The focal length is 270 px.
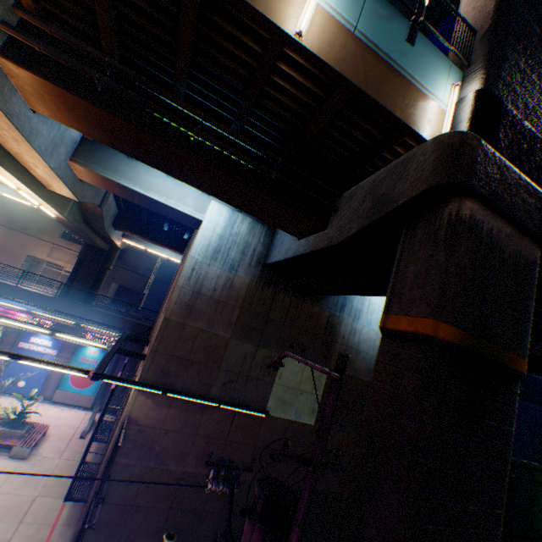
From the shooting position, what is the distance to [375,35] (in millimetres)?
6094

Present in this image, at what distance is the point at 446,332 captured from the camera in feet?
17.2

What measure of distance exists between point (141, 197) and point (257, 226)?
5722 millimetres

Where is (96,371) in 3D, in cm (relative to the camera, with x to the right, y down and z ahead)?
(-628, 360, 973)

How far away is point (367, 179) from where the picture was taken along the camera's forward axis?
8.22 m

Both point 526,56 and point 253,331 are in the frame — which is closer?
point 526,56

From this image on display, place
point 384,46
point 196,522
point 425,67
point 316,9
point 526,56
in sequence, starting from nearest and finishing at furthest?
point 316,9 → point 384,46 → point 425,67 → point 526,56 → point 196,522

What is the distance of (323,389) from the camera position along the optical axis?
49.0ft

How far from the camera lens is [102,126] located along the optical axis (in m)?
7.82

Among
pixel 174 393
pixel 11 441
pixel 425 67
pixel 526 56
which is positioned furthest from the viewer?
pixel 11 441

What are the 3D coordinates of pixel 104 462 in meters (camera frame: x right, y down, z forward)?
(-6.70, 7.73, 10.91)

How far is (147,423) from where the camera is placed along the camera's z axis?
11.6 m

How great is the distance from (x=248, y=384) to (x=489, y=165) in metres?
12.4

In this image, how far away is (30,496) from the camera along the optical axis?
462 inches

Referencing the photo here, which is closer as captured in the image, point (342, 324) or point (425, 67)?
point (425, 67)

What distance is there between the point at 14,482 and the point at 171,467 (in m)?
7.27

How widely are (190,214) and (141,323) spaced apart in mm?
13715

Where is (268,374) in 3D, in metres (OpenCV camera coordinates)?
(-0.15, 5.28, 13.79)

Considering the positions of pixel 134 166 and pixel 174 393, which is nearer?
pixel 174 393

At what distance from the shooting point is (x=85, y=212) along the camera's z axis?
18.6 meters

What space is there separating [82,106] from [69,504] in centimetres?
1598

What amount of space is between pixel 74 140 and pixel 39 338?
52.9ft

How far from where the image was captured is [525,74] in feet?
23.5
